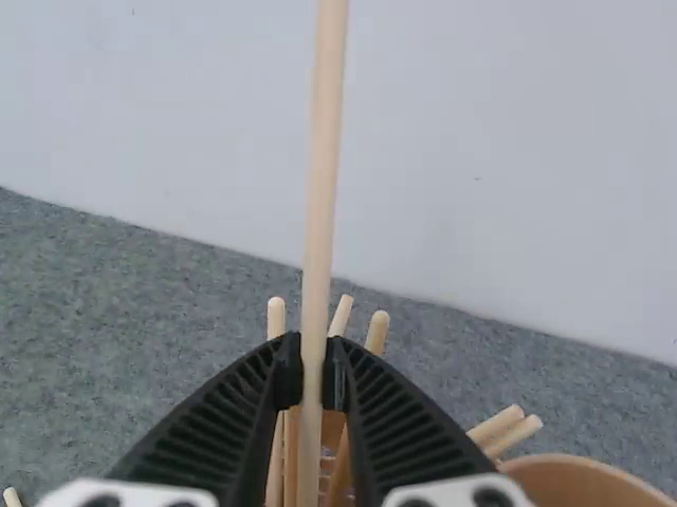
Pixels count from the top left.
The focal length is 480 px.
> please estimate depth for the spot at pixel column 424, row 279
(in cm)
39.5
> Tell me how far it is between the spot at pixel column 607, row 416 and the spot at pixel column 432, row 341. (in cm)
13.4
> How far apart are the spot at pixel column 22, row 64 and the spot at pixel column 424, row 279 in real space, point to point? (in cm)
34.0
